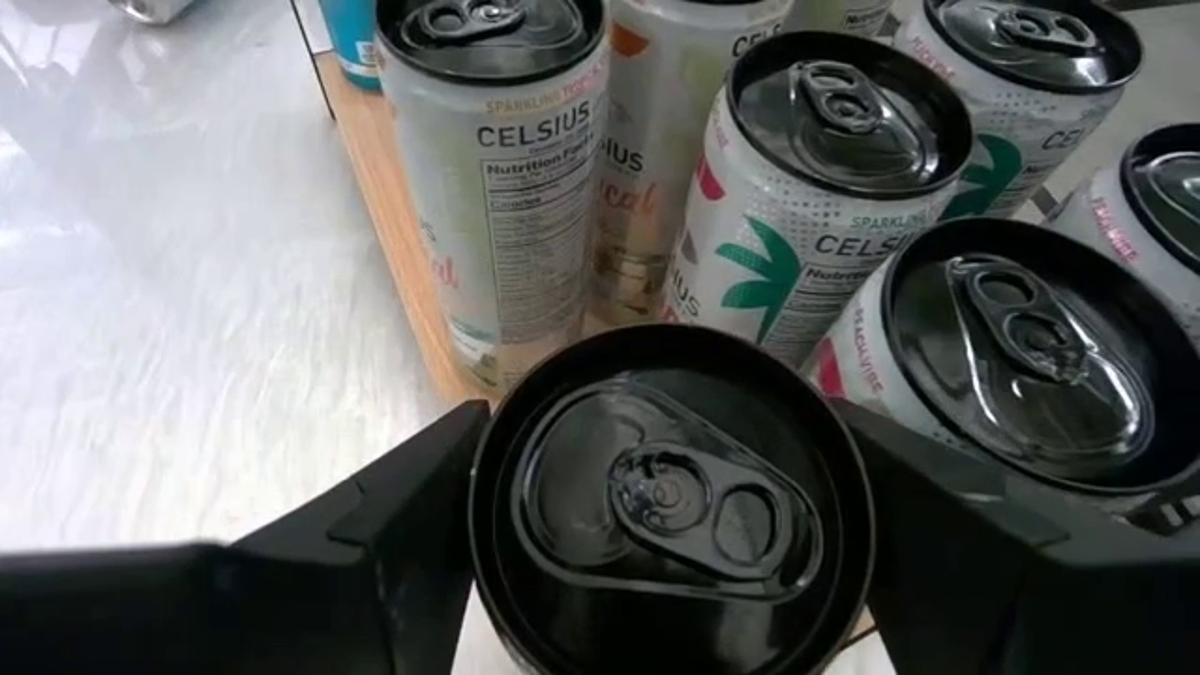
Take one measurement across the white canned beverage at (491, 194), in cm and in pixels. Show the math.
Physical size ≈ 5.1 cm
Opposite edges: (409, 194), (593, 194)
Apparent size = 593 - 409 = 184 px
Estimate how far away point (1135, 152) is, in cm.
13.3
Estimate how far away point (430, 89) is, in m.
0.135
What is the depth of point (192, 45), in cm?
43.8
